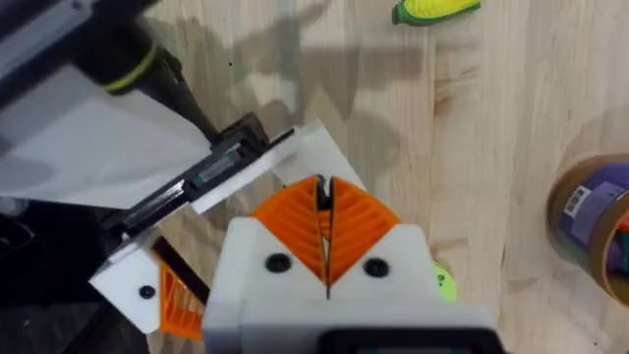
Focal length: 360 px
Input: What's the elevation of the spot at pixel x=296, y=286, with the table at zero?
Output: Its height is 30.0 cm.
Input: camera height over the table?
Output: The camera is at 38.1 cm.
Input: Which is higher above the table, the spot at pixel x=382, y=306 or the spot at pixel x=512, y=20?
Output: The spot at pixel x=382, y=306 is higher.
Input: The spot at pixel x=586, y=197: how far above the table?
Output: Its height is 5.1 cm.
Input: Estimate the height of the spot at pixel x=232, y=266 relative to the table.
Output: Its height is 29.0 cm.
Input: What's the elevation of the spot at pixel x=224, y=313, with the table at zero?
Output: Its height is 30.8 cm.
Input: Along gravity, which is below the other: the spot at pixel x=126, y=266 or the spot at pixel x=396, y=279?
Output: The spot at pixel x=126, y=266 is lower.
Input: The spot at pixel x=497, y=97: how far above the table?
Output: It's 0.0 cm up.
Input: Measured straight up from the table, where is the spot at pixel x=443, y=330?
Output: Its height is 31.8 cm.
